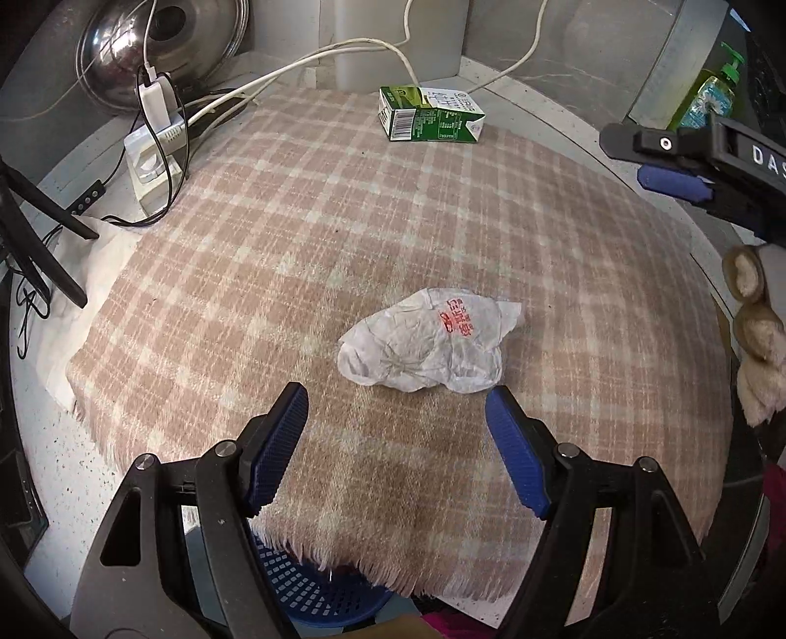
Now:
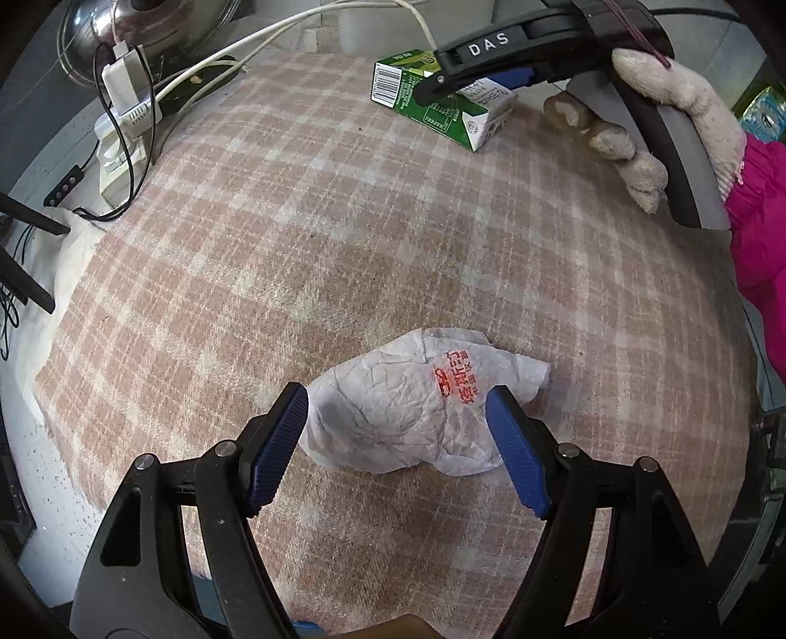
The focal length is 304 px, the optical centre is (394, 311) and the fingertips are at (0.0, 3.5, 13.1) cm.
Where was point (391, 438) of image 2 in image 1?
[413, 365]
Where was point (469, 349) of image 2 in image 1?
[463, 297]
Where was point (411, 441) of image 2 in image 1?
[428, 367]
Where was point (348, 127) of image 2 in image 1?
[352, 151]
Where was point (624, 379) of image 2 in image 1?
[589, 324]
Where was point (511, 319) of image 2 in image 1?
[491, 283]
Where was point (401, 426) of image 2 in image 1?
[419, 355]
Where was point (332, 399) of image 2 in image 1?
[366, 338]
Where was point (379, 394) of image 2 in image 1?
[401, 332]
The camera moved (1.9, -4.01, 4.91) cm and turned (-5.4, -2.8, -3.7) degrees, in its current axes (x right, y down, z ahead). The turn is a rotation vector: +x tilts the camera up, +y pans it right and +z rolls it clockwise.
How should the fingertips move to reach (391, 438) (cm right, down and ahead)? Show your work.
Same point in image 1: (413, 365)
Lens distortion: small
Corrected for the turn = (413, 365) rotated by (5.4, 2.8, 3.7) degrees = (425, 338)
Shift in y = 338 - 438 = -100 px
Pixels from centre = 338 - 311 = 27 px
Depth = (focal length * move down - pixels from centre * move ahead) / shift = (304 * (-4.01) - 27 * 4.91) / (-100) = (-1219.04 - 132.57) / (-100) = -1351.61 / (-100) = 13.5 cm
Right of the camera ≈ -0.1 cm
Down from the camera ≈ 6.0 cm
From the fingertips = (right, down, depth) - fingertips = (-0.1, 6.0, 13.5) - (0.0, 3.5, 13.1) = (-0.1, 2.5, 0.4) cm
Between the fingers? no
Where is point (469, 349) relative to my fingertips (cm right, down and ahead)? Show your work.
Same point in image 1: (463, 297)
Lens distortion: small
Corrected for the turn = (463, 297) rotated by (5.4, 2.8, 3.7) degrees = (481, 273)
Shift in y = 273 - 349 = -76 px
Pixels from centre = 273 - 311 = -38 px
Depth = (focal length * move down - pixels from centre * move ahead) / shift = (304 * (-4.01) - (-38) * 4.91) / (-76) = (-1219.04 - (-186.58)) / (-76) = -1032.46 / (-76) = 13.6 cm
Right of the camera = (x - centre x) * depth / focal length = (469 - 394) * 13.6 / 304 = 3.4 cm
Down from the camera = (y - centre y) * depth / focal length = (349 - 311) * 13.6 / 304 = 1.7 cm
From the fingertips = (right, down, depth) - fingertips = (3.4, 1.7, 13.6) - (0.0, 3.5, 13.1) = (3.4, -1.8, 0.5) cm
Between the fingers? maybe
